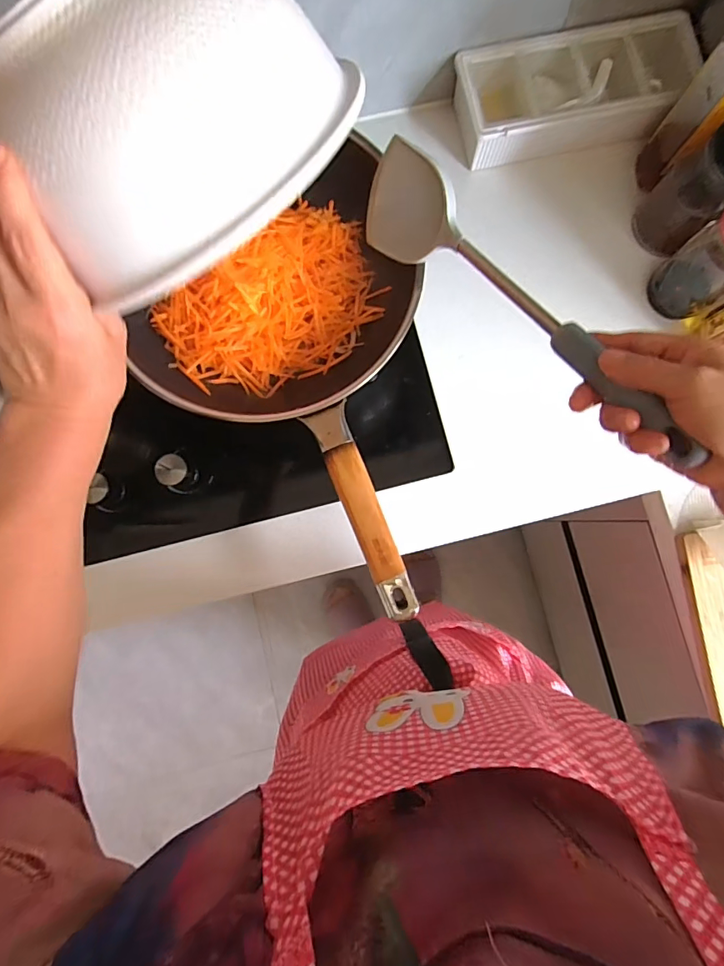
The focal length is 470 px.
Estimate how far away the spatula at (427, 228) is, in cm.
36.4
